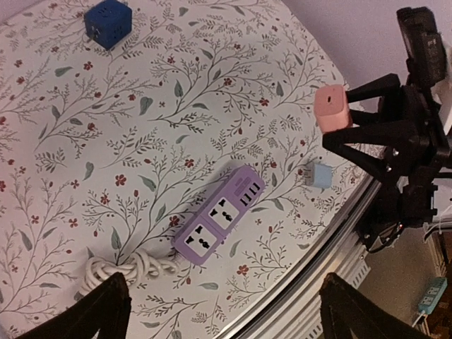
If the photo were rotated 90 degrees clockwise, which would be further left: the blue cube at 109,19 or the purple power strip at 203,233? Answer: the purple power strip
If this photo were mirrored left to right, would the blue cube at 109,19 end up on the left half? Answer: no
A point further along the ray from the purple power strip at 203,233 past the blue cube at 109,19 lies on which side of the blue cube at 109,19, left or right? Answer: left
